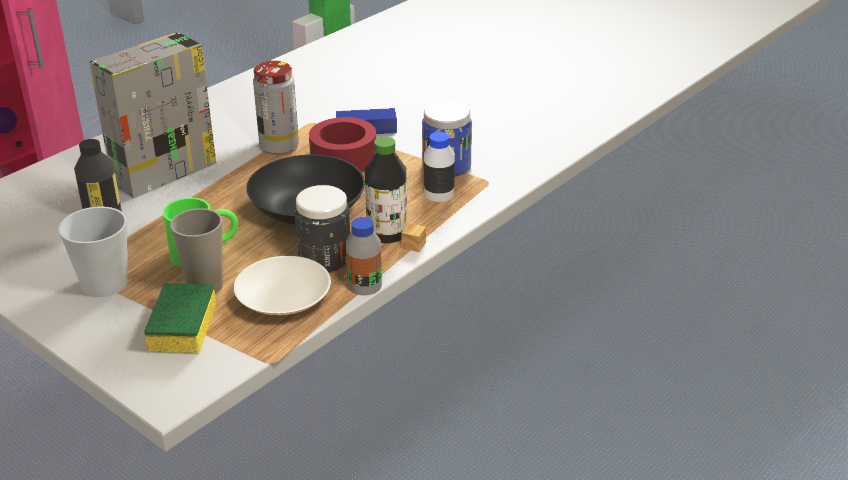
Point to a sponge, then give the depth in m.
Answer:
(180, 318), 1.464 m

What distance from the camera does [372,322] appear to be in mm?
2624

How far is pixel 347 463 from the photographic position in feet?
7.383

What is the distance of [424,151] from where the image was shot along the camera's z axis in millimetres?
1814

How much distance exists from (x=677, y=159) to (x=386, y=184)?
1.816m

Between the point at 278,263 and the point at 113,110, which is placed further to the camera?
the point at 113,110

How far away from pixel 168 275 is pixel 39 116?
113.2cm

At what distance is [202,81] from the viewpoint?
177.3 cm

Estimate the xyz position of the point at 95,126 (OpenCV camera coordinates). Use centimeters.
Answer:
(-99.7, -34.5, 342.1)

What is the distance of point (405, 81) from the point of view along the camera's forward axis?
83.12 inches

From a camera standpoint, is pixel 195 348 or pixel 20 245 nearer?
pixel 195 348

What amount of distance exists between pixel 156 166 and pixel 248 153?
172 millimetres

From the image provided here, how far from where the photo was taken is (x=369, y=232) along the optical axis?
1.517 metres

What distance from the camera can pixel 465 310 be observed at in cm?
266.0

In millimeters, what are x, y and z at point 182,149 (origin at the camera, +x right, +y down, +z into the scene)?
(-386, -145, 1801)

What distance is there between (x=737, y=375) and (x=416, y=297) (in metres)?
0.760

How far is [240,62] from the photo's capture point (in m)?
3.790

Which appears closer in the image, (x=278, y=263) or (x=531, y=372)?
(x=278, y=263)

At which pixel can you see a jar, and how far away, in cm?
(452, 125), 176.7 cm
